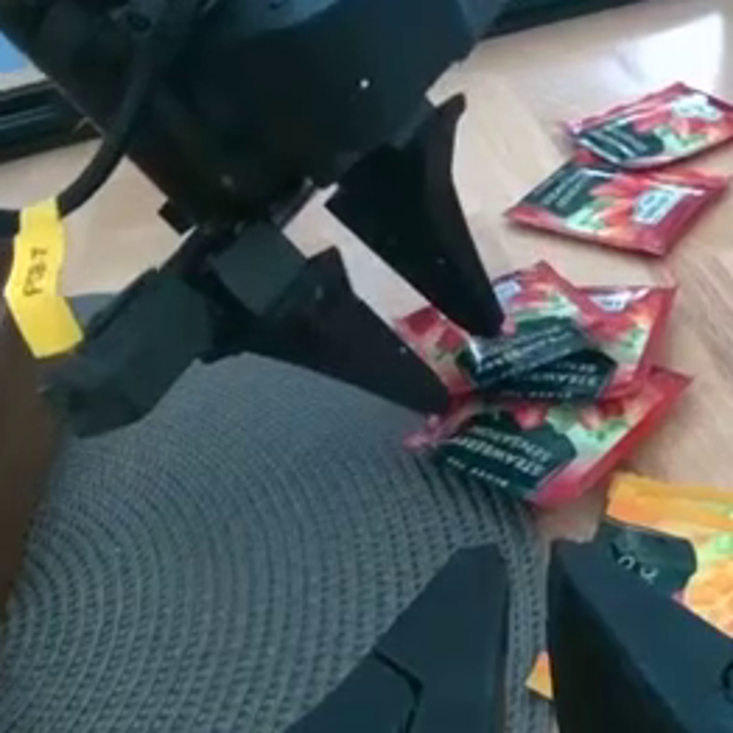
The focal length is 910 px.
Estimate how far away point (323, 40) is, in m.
0.194
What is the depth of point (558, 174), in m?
0.413
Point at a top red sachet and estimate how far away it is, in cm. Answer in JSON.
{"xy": [678, 121], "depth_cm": 42.5}
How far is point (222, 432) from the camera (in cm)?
32.3
